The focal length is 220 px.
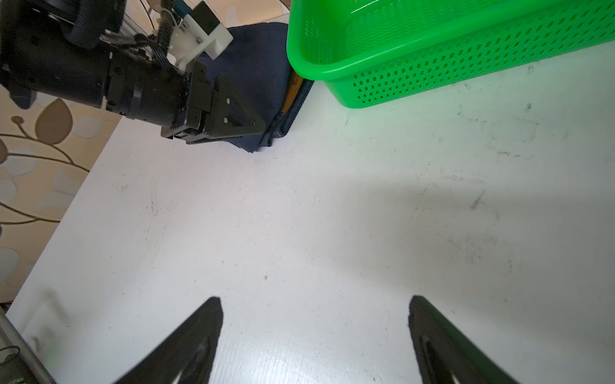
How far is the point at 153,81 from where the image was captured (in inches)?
8.14

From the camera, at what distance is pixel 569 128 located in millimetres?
196

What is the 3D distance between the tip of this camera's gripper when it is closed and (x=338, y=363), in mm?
145

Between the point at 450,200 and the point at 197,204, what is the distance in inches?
13.76

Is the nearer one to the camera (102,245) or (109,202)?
(102,245)

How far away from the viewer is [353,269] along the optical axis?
0.222m

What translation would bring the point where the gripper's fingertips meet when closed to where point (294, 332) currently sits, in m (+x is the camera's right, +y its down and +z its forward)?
(-0.020, 0.090, 0.126)

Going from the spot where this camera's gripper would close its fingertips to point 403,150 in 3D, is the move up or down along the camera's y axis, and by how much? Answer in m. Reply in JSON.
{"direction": "up", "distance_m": 0.089}

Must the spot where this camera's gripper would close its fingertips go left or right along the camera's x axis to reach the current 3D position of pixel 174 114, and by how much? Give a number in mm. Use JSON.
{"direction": "left", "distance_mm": 146}

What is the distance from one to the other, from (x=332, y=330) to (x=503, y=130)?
0.827 ft

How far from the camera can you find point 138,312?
0.310m

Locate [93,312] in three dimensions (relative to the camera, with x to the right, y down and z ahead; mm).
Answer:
(-355, 190, 345)

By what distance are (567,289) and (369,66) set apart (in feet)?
0.739

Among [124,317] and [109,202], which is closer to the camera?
[124,317]

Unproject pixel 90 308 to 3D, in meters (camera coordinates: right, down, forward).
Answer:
(-0.365, 0.187, 0.351)

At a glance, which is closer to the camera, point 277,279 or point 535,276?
point 535,276

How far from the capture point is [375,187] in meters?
0.244

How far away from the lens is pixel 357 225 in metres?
0.236

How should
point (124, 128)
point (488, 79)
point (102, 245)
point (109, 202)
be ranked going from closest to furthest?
point (488, 79) → point (102, 245) → point (109, 202) → point (124, 128)

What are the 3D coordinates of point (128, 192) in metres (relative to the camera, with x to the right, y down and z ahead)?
(-0.376, 0.012, 0.435)

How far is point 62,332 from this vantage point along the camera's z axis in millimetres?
355

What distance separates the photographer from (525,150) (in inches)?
7.99

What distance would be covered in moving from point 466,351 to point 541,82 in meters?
0.284

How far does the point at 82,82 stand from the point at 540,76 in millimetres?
433

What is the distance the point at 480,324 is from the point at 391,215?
4.17 inches

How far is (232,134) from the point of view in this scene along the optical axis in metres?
0.253

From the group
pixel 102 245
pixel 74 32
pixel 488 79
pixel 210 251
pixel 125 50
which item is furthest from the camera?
pixel 102 245
